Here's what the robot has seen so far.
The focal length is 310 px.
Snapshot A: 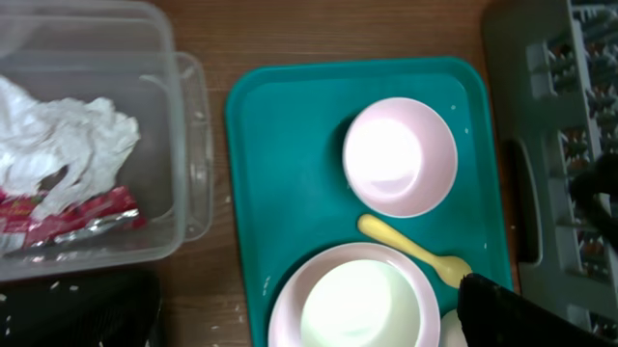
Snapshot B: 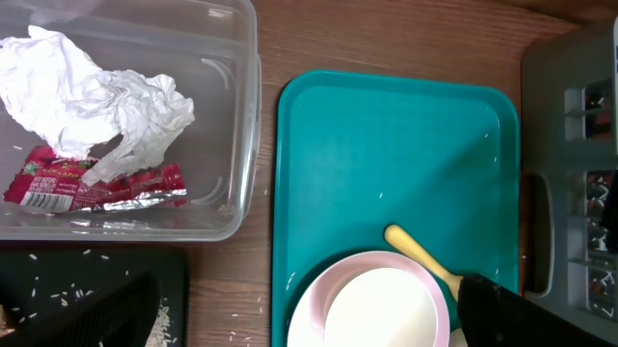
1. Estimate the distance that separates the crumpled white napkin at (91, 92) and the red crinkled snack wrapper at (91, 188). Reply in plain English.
Straight-line distance, the crumpled white napkin at (91, 92) to the red crinkled snack wrapper at (91, 188): 8.4cm.
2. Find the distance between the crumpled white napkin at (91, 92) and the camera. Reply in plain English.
The scene depth at the crumpled white napkin at (91, 92) is 27.0cm.
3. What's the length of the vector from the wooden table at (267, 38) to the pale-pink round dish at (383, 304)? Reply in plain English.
The segment joining the wooden table at (267, 38) and the pale-pink round dish at (383, 304) has a length of 32.1cm.
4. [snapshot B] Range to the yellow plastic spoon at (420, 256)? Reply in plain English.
Relative to the camera, the yellow plastic spoon at (420, 256) sits at a depth of 36.4cm.
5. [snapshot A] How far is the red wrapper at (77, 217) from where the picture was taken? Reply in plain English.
Seen from the camera, the red wrapper at (77, 217) lies at a depth of 26.6cm.
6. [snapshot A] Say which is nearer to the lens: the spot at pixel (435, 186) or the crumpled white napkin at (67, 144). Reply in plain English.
Checking the spot at pixel (435, 186) against the crumpled white napkin at (67, 144), the one with less depth is the crumpled white napkin at (67, 144).
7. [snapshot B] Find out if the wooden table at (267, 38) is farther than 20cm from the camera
Yep
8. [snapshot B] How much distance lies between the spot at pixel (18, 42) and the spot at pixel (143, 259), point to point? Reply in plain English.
In the real scene, the spot at pixel (18, 42) and the spot at pixel (143, 259) are separated by 22.1cm, point to point.
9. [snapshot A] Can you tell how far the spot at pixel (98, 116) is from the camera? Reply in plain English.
The estimated depth of the spot at pixel (98, 116) from the camera is 28.1cm.
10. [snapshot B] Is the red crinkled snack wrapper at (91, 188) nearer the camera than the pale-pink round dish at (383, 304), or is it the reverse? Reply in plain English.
Between the red crinkled snack wrapper at (91, 188) and the pale-pink round dish at (383, 304), the one more in the foreground is the red crinkled snack wrapper.
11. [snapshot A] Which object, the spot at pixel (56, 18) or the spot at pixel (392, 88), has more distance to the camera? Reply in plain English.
For the spot at pixel (56, 18) versus the spot at pixel (392, 88), the deeper object is the spot at pixel (392, 88).
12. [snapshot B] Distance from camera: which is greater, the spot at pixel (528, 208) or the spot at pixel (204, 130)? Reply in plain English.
Of the spot at pixel (528, 208) and the spot at pixel (204, 130), the camera is farther from the spot at pixel (528, 208).
